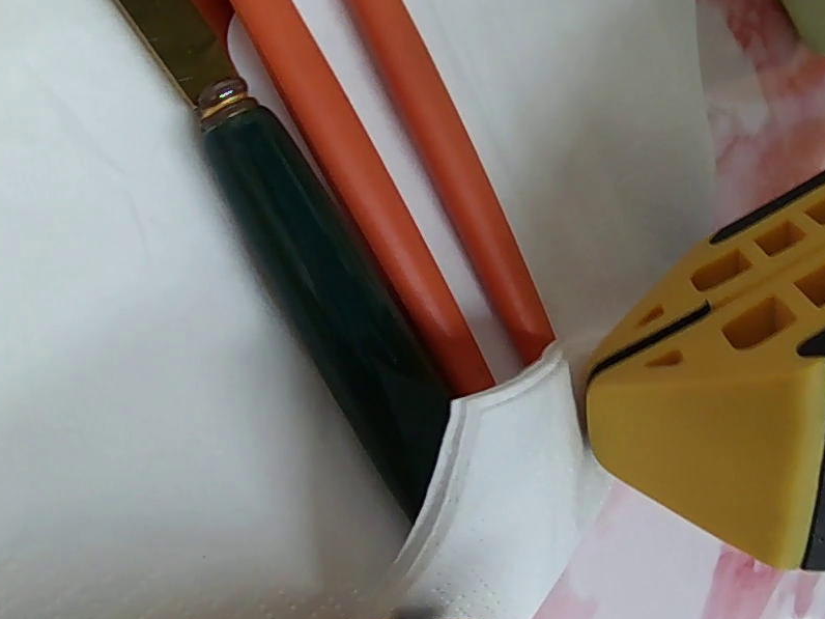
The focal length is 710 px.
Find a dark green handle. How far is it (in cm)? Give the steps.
Location: (358, 337)
Endpoints: (229, 116), (433, 466)
Size in the image = √((433 − 229)² + (466 − 116)²) = 405 px
Physical size ≈ 5.2 cm
Depth = focal length × physical size ÷ size in the image = 710 × 5.2 ÷ 405 = 9.1 cm
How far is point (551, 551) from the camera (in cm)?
10.5
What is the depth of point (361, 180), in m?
0.089
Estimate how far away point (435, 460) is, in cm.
9.0
